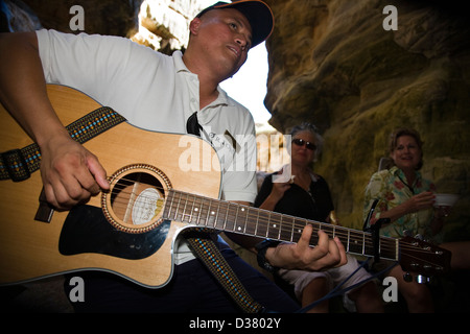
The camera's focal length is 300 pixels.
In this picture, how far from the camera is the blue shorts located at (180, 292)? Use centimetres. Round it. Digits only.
62
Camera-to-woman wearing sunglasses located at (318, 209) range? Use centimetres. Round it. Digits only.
133
